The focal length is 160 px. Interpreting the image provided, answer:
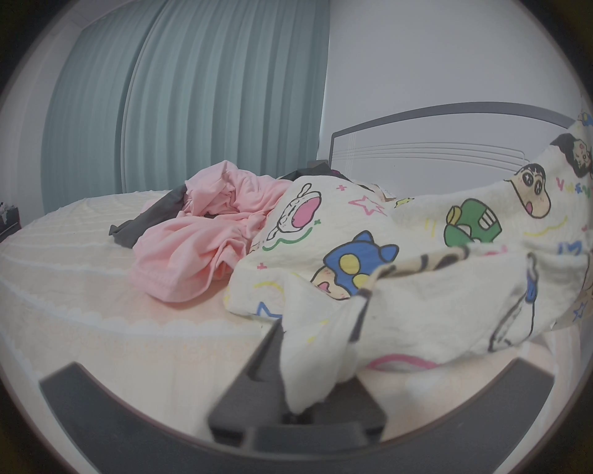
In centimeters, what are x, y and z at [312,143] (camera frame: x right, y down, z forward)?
(15.7, -87.5, 136.8)

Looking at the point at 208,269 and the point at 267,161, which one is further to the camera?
the point at 267,161

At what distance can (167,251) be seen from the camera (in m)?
0.124

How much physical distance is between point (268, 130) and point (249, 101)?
11.66 inches

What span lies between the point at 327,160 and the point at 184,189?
3.904 ft

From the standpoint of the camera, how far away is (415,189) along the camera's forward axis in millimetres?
516

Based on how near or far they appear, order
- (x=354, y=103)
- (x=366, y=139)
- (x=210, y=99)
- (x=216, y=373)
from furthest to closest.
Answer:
(x=210, y=99) > (x=354, y=103) > (x=366, y=139) > (x=216, y=373)

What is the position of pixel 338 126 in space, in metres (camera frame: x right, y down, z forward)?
(0.318, -0.813, 1.018)

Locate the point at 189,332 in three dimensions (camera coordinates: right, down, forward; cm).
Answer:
(-7.3, 6.7, 8.8)

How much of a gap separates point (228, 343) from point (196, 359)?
2.3cm

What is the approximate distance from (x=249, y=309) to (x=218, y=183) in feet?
0.673

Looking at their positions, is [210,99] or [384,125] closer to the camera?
[384,125]

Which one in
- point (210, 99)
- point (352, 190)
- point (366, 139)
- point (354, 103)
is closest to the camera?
point (352, 190)

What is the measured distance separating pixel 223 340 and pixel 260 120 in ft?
4.829

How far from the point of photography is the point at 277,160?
1350 mm

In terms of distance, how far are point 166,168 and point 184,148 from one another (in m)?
0.222

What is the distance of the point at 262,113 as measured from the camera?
3.605ft

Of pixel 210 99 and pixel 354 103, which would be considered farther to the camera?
pixel 210 99

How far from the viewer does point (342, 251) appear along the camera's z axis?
0.092 meters

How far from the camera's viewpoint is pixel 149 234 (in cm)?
15.6

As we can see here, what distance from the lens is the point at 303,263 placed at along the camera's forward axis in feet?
0.321

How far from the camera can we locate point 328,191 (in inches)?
4.65

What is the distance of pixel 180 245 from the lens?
0.432ft
